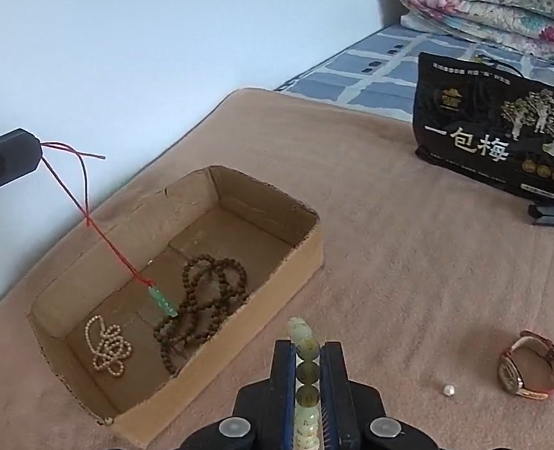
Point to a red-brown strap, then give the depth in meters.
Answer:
(530, 367), 0.269 meters

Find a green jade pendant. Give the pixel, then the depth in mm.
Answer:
[164, 303], 369 mm

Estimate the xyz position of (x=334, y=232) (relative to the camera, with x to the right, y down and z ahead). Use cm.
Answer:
(6.2, 0.8, 42.1)

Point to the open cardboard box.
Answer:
(297, 246)

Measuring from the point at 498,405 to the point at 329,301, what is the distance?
7.12 inches

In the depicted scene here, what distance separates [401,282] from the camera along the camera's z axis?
14.19 inches

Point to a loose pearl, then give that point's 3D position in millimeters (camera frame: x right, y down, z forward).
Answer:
(448, 389), at (136, 130, 270)

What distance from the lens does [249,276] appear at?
1.256ft

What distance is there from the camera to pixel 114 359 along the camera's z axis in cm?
32.5

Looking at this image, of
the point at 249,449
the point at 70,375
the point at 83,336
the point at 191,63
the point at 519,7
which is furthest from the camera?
the point at 519,7

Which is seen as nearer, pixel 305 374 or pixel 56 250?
pixel 305 374

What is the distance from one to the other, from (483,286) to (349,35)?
0.82 m

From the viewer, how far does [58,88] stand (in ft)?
1.39

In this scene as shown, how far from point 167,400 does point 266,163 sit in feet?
1.16

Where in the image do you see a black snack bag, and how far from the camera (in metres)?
(507,131), 0.394 metres

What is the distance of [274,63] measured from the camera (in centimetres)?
75.0

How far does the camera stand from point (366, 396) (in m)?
0.09

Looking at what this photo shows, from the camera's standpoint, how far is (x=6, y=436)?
281mm

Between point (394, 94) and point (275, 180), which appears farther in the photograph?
point (394, 94)

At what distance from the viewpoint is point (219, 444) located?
6.8 cm

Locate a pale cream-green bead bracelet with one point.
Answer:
(307,392)

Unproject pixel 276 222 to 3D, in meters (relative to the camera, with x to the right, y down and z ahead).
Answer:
(-0.001, -0.003, 0.407)

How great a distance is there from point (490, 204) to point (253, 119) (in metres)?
0.38
